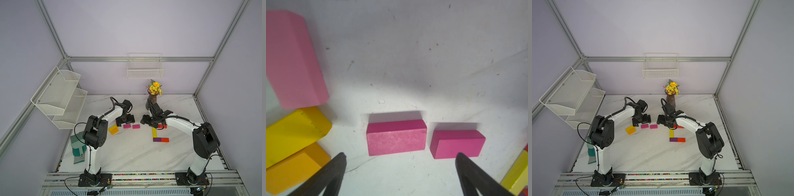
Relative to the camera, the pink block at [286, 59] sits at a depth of 7.7 centimeters.
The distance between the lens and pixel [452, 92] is 11.4 centimeters.
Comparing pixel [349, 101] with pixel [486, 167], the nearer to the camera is pixel [349, 101].
